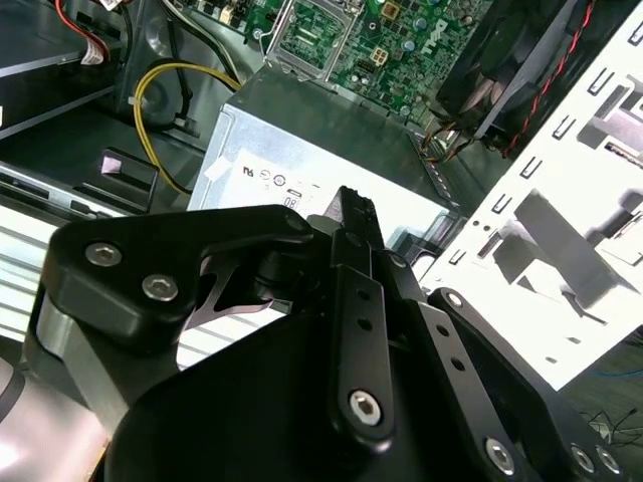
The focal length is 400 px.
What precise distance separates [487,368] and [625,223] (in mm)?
384

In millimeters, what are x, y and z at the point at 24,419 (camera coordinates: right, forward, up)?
(-286, 380, -175)

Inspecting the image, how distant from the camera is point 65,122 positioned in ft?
0.985

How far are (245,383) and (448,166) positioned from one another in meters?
0.258

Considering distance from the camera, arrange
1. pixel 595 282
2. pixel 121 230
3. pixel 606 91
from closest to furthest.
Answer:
pixel 121 230
pixel 606 91
pixel 595 282

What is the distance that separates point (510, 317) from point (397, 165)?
0.321 m

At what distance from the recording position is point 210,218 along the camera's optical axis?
9.9 centimetres

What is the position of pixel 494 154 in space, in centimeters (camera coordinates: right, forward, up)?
(10.4, 23.6, 5.1)

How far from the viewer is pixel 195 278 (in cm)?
7.9

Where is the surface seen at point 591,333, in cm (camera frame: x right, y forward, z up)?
(33.0, 47.9, -11.6)

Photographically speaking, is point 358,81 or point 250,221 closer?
point 250,221

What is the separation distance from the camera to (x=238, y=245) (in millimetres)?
97

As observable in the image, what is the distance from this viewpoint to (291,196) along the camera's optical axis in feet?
0.721

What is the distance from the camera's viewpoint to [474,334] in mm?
102

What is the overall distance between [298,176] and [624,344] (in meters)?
1.953

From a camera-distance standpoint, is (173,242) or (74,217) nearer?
(173,242)

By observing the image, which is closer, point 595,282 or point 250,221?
point 250,221

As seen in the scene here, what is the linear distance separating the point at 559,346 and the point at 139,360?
1.804 feet

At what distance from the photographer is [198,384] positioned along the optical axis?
0.212ft

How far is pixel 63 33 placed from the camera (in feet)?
0.889

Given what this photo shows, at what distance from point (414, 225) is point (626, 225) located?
0.286 m

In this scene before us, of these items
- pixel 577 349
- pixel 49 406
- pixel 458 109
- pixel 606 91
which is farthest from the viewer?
pixel 577 349

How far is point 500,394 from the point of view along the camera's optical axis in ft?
0.298
